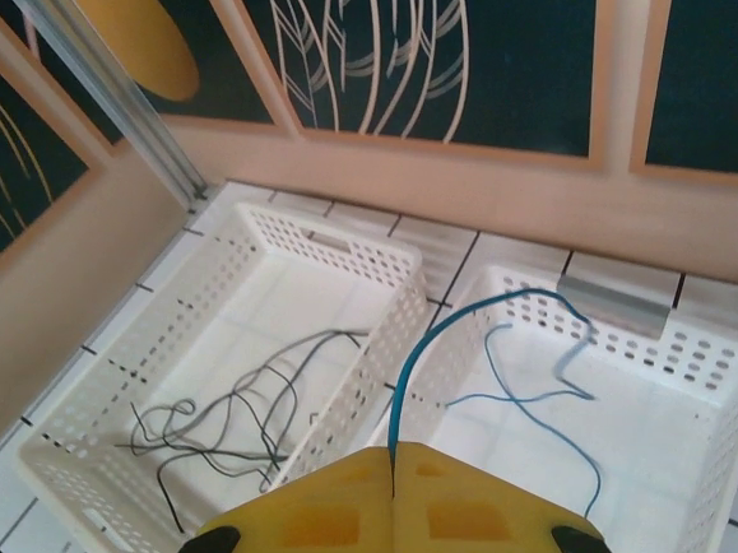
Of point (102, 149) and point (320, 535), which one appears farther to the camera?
point (102, 149)

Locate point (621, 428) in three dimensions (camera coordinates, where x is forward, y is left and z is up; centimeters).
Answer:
(38.1, -19.6, -11.8)

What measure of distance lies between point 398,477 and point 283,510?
0.71 inches

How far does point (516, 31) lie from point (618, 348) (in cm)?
25.5

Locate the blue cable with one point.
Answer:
(414, 351)

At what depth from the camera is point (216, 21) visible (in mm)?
499

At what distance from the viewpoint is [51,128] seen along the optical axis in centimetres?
62.7

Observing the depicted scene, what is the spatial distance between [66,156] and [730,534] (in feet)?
2.544

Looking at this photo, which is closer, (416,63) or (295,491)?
(295,491)

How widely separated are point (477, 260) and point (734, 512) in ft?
0.971

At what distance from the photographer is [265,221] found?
572 mm

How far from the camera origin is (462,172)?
49.9 cm

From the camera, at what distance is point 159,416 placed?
1.722 ft

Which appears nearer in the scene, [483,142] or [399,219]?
[483,142]

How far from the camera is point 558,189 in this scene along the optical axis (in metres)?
0.454

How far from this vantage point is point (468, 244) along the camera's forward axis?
21.33 inches

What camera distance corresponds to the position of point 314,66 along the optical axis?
1.589 feet

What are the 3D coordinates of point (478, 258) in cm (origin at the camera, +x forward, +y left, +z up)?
(52.5, -11.5, 1.9)
